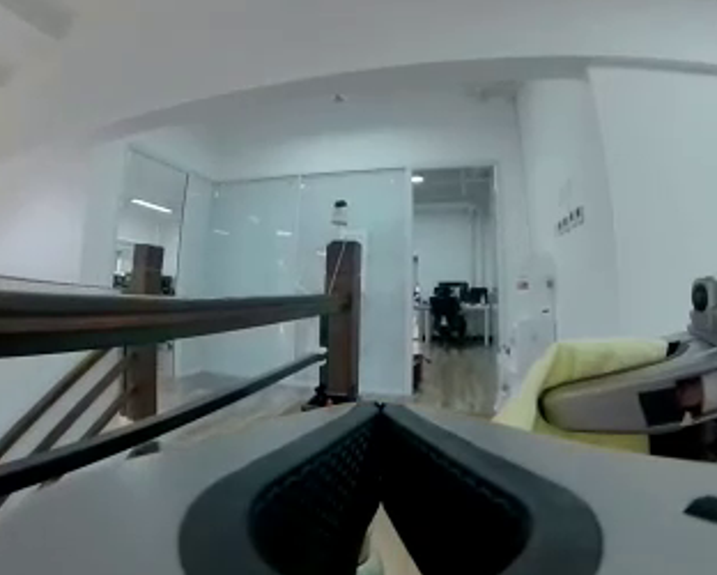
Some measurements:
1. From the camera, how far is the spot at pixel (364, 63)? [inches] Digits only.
64
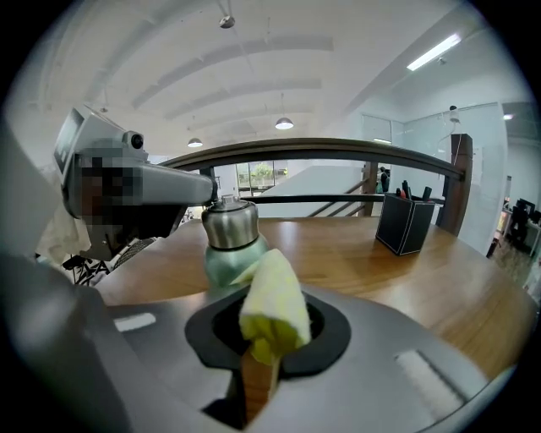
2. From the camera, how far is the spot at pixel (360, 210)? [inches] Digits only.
79
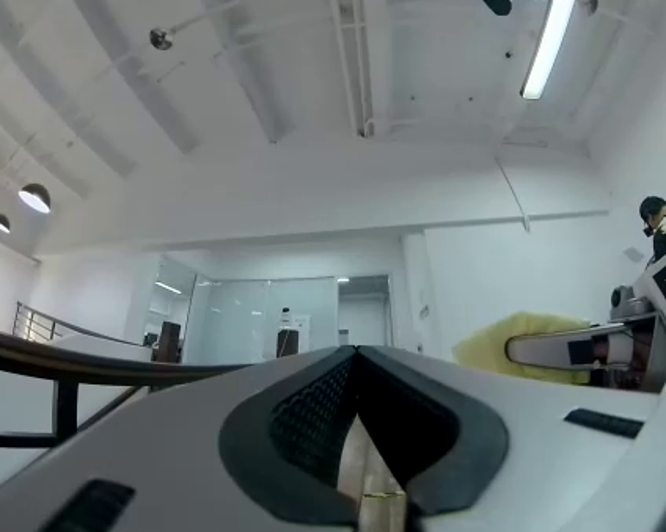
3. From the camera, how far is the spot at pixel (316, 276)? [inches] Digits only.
171
